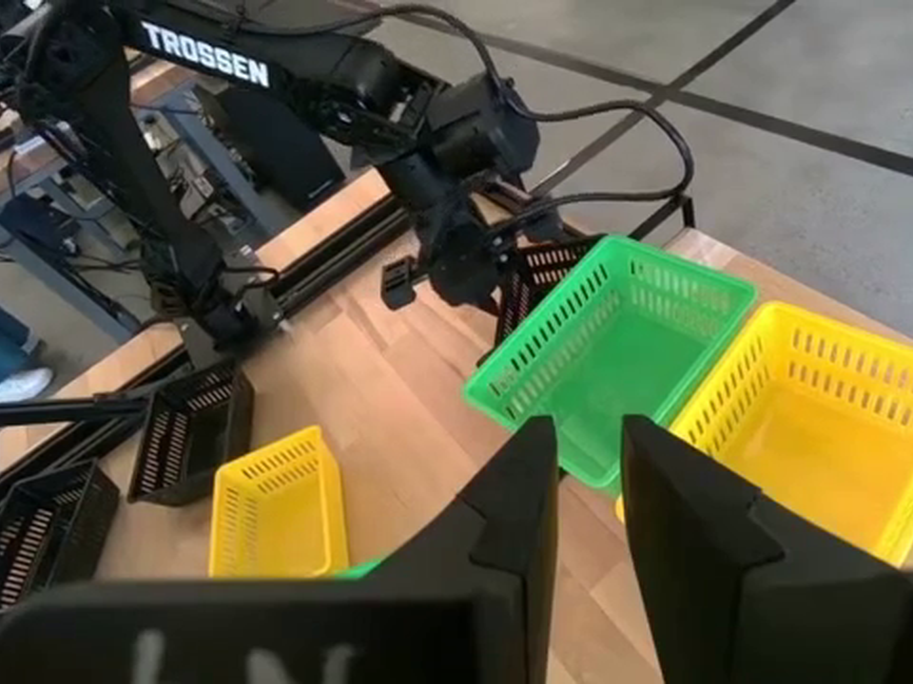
[request] The green basket near column 611, row 352, left of the hand or right of it?
1: right 2: left
[reply] 1
[request] Moving forward 0.4 m along where it's aimed, does the hand stay short of the green basket near column 611, row 352?
1: Yes 2: No
[reply] 2
